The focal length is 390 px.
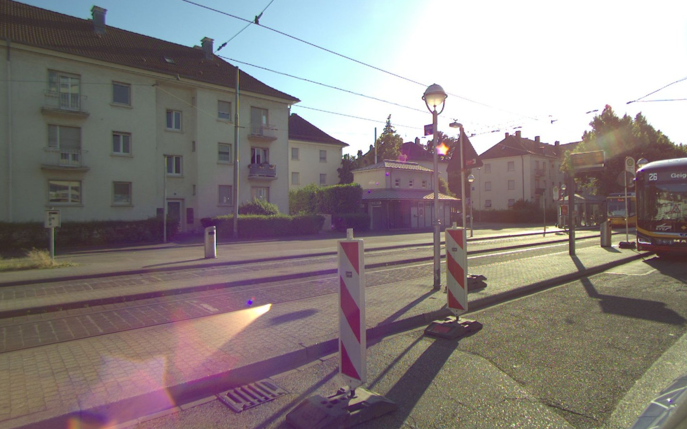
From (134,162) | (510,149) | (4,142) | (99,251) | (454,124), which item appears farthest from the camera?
(510,149)

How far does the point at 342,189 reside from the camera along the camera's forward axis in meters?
31.4

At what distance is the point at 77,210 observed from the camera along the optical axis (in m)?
22.2

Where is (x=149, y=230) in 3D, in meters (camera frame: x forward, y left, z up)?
(23.50, 11.48, -0.90)

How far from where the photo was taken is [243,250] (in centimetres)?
1657

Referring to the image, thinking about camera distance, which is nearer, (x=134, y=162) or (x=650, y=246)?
(x=650, y=246)

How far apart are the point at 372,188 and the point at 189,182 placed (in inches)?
643

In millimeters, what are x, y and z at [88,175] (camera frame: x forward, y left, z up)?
(22499, 14500, 2114)

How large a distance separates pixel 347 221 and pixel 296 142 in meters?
21.3

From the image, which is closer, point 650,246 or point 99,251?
point 650,246

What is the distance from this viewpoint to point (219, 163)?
90.3 feet

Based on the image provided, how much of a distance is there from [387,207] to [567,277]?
2394 cm

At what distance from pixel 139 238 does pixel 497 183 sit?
56531mm

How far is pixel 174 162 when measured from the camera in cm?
2813

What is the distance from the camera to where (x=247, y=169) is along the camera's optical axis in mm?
28926

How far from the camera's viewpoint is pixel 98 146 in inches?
898

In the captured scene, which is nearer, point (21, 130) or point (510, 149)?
point (21, 130)

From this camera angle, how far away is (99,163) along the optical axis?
22.8 m

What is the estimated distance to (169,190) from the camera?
2593cm

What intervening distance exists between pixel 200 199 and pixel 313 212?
9648 mm

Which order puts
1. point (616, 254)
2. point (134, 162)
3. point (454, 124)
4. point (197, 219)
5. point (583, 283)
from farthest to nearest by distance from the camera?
point (197, 219) → point (134, 162) → point (454, 124) → point (616, 254) → point (583, 283)

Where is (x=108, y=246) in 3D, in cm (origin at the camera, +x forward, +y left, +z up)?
(1915, 1134, -147)

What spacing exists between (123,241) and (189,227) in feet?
21.8
